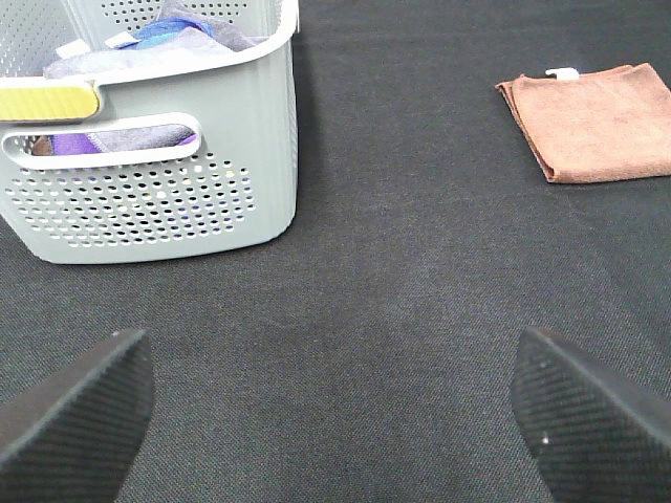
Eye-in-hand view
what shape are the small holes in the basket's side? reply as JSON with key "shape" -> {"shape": "round"}
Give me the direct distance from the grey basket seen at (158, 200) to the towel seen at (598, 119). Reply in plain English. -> In the real scene, the grey basket seen at (158, 200) and the towel seen at (598, 119) are separated by 42.2cm, point to point.
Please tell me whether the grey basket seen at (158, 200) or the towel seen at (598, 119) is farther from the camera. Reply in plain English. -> Ranking the grey basket seen at (158, 200) and the towel seen at (598, 119) by depth, the farther comes out as the towel.
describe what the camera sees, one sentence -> A grey plastic basket holding grey, blue and purple cloths sits at the upper left of a dark fabric surface, with a folded brownish-orange cloth at the upper right and two dark gripper fingers at the bottom corners.
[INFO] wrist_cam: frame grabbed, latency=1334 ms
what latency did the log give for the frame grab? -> The log gives a latency of 1334 ms.
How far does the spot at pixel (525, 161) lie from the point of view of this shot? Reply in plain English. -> In camera coordinates, the spot at pixel (525, 161) has a depth of 49.7cm.
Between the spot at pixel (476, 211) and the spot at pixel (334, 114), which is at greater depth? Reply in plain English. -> Between the spot at pixel (334, 114) and the spot at pixel (476, 211), the one that lies farther from the camera is the spot at pixel (334, 114).
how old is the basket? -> Can't tell the basket's age from a photo.
